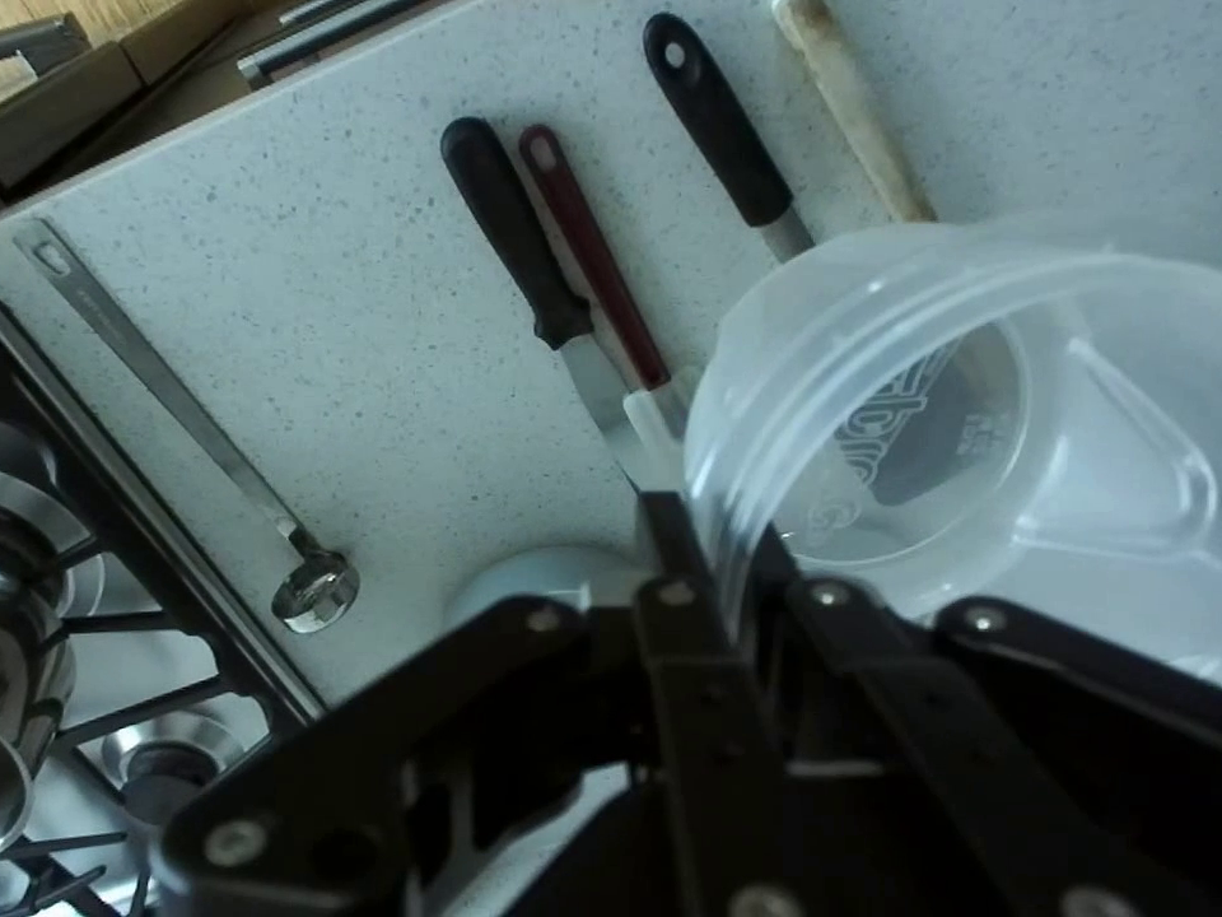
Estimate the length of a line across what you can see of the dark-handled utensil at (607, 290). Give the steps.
Physical size ≈ 16.3 cm
Endpoints: (529, 127), (654, 388)
Size in pixels = √((654 − 529)² + (388 − 127)²) = 289 px
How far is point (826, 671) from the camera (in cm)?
11.3
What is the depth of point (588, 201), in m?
0.492
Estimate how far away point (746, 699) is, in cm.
9.8
